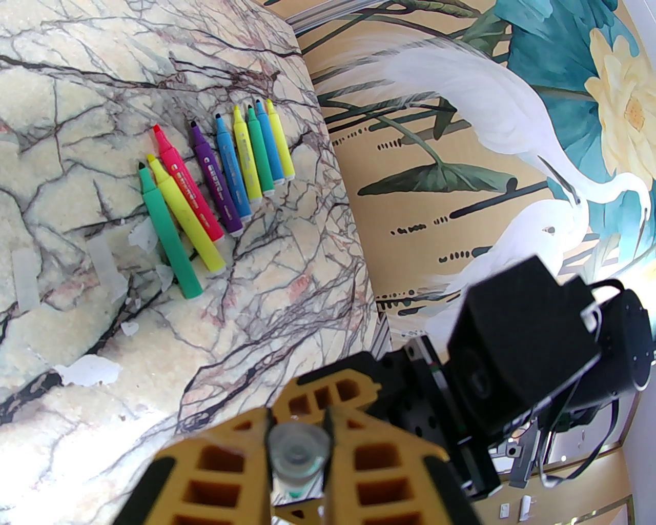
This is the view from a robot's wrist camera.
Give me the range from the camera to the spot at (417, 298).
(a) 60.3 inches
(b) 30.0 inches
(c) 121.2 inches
b
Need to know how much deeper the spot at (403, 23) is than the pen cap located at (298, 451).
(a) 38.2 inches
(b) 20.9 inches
b
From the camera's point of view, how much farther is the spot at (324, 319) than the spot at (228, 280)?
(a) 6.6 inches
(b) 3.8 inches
a
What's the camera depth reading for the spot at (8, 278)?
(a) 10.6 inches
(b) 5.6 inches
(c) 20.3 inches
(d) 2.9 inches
b
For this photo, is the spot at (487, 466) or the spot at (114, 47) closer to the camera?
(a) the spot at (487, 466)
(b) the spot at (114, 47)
a
